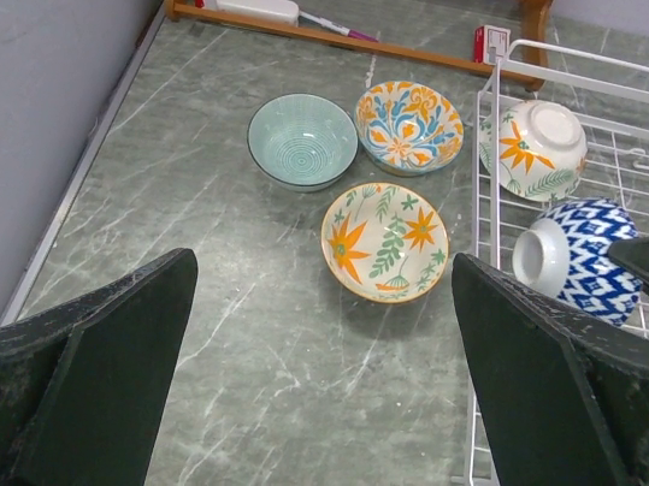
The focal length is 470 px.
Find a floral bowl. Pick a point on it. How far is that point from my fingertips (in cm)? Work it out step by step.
Where the fingertips would meet: pixel (330, 260), depth ≈ 14.9 cm
Floral bowl: pixel (408, 125), depth ≈ 55.6 cm
Ahead = object depth - fingertip depth = 55.6 - 14.9 = 40.7 cm
Right of the fingertips ≈ 9.6 cm
Down from the fingertips ≈ -10.7 cm
Total distance = √(ahead² + right² + down²) = √(40.7² + 9.6² + (-10.7)²) = 43.2 cm
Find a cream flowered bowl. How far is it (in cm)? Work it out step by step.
Position in the image: (384, 238)
Edges: (322, 243), (447, 243)
Span in the image = 447 - 322 = 125 px
Real span ≈ 11.9 cm
Depth = focal length · real span / span in the image = 470 · 11.9 / 125 = 44.7 cm
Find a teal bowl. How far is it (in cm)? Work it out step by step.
Position in the image: (301, 136)
Edges: (259, 108), (344, 172)
Span in the image = √((344 - 259)² + (172 - 108)²) = 106 px
Real span ≈ 11.0 cm
Depth = focal length · real span / span in the image = 470 · 11.0 / 106 = 48.8 cm
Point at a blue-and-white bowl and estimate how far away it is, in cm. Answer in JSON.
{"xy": [561, 260], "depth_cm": 36.1}
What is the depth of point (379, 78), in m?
0.60
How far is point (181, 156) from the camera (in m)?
0.52
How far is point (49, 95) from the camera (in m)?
0.45
